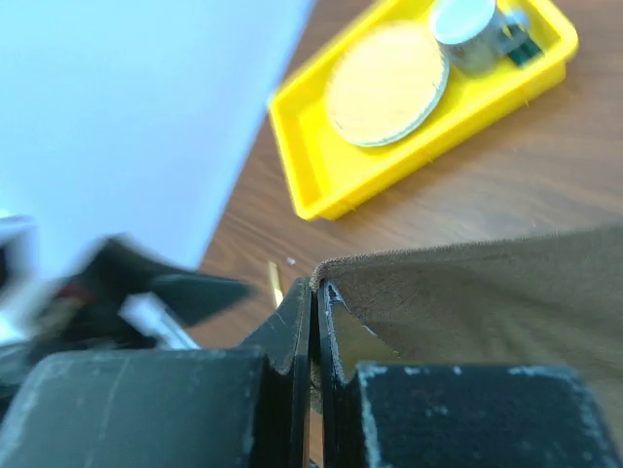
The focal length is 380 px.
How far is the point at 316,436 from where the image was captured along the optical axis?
50.3 centimetres

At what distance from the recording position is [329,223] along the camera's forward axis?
58.7cm

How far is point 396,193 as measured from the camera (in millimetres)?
528

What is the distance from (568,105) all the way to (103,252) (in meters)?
0.49

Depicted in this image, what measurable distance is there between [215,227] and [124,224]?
165 millimetres

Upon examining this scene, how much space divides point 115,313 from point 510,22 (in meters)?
0.48

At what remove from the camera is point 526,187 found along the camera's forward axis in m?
0.43

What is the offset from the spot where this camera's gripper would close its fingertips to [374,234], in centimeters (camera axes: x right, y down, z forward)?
(7.8, -2.6, 38.4)

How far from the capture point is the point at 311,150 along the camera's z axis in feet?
2.07

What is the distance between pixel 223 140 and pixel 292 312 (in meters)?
0.70

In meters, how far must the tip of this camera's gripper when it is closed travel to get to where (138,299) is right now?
0.21

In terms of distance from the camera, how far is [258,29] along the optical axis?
0.72 meters

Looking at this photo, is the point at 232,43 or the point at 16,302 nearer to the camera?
the point at 16,302

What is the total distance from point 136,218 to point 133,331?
0.44m

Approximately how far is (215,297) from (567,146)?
1.300 ft

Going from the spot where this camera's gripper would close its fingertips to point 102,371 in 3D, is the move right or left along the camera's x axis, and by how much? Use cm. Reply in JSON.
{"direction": "left", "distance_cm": 1.7}

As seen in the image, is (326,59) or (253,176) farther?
(253,176)

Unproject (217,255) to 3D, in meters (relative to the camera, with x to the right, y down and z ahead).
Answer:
(-0.195, 0.030, 0.733)

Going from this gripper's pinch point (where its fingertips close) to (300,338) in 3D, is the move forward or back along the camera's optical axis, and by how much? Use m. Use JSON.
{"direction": "back", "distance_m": 0.063}

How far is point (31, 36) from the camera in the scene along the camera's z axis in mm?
496

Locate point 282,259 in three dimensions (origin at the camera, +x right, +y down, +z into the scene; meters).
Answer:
(-0.059, 0.032, 0.626)

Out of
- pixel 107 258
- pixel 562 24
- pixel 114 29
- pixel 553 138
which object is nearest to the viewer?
pixel 107 258

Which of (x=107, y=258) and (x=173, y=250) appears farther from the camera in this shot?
(x=173, y=250)

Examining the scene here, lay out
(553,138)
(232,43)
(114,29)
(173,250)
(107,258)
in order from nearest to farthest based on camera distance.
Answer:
(107,258)
(553,138)
(114,29)
(232,43)
(173,250)

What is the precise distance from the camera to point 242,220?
712mm

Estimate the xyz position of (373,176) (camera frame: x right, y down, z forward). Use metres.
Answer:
(0.068, -0.079, 0.482)

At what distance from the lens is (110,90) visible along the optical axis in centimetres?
57.9
